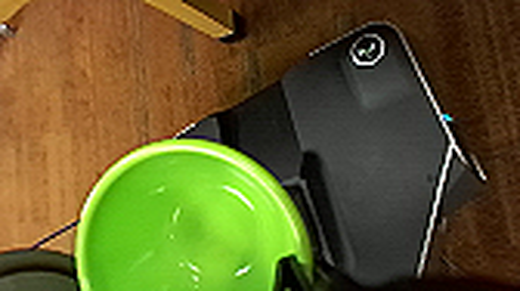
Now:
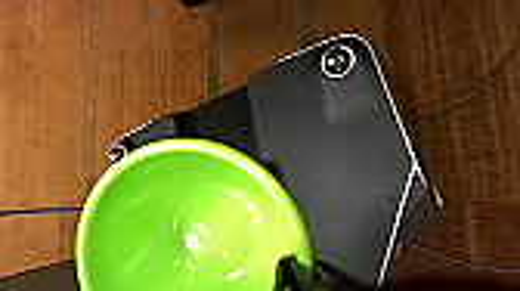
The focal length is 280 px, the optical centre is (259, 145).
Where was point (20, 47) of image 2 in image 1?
[75, 88]
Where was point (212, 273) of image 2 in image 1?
hidden
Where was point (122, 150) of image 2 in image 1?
hidden
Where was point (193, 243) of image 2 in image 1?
hidden
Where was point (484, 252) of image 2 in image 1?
out of view
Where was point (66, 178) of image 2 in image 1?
hidden
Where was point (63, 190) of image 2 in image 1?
hidden
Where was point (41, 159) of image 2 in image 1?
hidden
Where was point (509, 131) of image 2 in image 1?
out of view
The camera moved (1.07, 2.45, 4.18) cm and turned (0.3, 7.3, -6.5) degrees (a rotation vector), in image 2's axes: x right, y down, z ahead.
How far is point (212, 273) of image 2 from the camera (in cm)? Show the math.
In image 1: hidden, so can't triangulate
Depth by eye ~ 15.5 cm
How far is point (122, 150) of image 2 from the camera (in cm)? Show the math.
In image 1: hidden, so can't triangulate
Depth by eye ~ 64.6 cm
